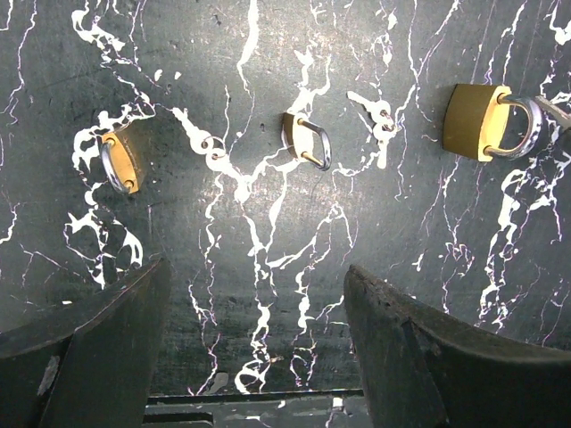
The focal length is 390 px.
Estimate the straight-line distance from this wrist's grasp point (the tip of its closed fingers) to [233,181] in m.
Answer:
0.129

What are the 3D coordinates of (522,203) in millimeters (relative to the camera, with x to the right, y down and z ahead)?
(195, -8, 330)

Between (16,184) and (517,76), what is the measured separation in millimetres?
355

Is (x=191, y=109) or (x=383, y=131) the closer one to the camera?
(x=191, y=109)

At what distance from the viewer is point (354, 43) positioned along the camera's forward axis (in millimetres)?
256

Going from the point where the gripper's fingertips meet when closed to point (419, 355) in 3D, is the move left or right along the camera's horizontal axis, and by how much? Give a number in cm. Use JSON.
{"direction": "right", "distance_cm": 3.9}

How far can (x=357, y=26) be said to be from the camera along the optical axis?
252 millimetres

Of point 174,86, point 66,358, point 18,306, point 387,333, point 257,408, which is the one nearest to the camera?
point 66,358

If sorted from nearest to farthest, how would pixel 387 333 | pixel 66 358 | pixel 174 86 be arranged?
pixel 66 358, pixel 387 333, pixel 174 86

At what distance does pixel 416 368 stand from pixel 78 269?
0.826 feet

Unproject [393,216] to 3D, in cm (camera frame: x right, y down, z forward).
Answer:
(8.3, 0.2, 30.6)

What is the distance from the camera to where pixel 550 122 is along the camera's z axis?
30.9 cm

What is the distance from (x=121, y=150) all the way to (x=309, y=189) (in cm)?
13.1

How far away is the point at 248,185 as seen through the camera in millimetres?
271

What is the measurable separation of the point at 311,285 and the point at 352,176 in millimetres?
93

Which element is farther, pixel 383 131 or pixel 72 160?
pixel 383 131

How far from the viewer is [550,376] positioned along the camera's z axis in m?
0.048

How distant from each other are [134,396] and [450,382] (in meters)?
0.083

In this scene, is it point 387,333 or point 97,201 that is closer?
point 387,333

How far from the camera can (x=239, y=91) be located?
24.9 cm

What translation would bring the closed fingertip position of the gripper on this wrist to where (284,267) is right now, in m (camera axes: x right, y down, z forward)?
(0.011, 0.023, 0.151)

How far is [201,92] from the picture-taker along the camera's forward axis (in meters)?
0.244

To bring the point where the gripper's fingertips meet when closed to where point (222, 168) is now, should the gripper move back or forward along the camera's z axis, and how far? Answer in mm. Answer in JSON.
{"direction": "forward", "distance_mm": 114}

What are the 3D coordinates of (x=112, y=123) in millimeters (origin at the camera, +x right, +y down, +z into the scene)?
(-109, -57, 237)

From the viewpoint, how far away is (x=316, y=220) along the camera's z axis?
11.51 inches

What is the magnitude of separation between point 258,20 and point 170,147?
97mm

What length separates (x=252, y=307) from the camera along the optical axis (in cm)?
30.6
